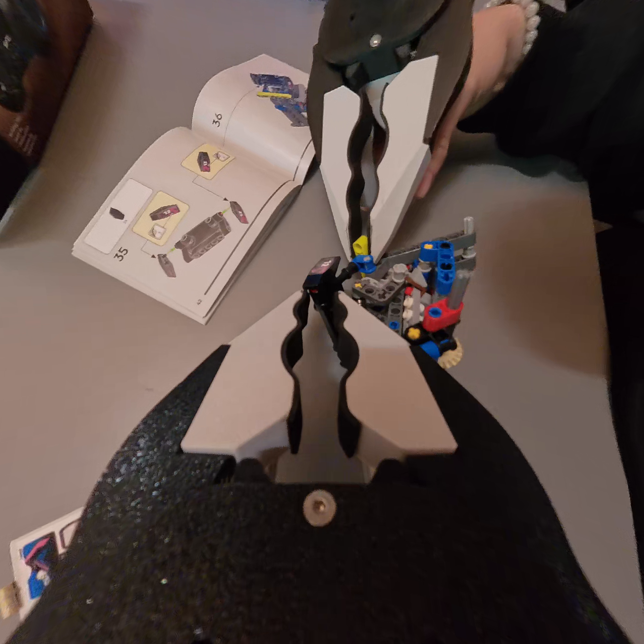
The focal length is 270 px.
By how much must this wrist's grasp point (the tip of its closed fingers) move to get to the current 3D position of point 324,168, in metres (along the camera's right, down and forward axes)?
(0.002, -0.080, 0.013)

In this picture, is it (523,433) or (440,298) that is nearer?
(440,298)

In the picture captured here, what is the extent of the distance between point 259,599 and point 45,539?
0.568 ft

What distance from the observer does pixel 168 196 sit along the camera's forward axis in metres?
0.191

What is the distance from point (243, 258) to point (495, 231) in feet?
0.682

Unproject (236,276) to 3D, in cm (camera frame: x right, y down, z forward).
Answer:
(-6.0, -3.2, 18.9)

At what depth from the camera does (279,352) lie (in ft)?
0.303

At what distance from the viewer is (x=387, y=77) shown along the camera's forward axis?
158 millimetres

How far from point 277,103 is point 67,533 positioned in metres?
0.316

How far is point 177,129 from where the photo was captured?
0.208 metres

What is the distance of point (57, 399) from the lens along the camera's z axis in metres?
0.154

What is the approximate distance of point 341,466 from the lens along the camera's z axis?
16.0 centimetres

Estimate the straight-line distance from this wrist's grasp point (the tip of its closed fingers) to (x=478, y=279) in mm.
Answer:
137

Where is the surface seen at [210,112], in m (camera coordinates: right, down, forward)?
(-0.089, -0.168, 0.216)

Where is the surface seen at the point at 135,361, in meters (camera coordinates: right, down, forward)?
(-0.115, 0.024, 0.166)

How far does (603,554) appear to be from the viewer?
0.159 meters

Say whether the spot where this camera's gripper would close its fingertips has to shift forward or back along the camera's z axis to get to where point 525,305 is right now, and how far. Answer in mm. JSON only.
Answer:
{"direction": "forward", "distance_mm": 56}

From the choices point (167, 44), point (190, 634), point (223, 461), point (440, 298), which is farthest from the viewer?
point (167, 44)

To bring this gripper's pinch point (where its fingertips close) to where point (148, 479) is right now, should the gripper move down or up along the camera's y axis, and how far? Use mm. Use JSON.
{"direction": "down", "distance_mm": 48}

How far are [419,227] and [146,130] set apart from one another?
238 millimetres

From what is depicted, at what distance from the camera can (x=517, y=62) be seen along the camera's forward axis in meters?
0.186

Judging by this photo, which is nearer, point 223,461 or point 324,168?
point 223,461

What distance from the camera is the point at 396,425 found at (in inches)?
2.73

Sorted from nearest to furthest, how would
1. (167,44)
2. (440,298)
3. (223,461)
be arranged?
(223,461) → (440,298) → (167,44)

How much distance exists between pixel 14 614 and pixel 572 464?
311mm

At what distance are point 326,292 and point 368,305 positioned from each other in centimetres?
2.9

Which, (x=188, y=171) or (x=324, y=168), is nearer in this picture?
(x=324, y=168)
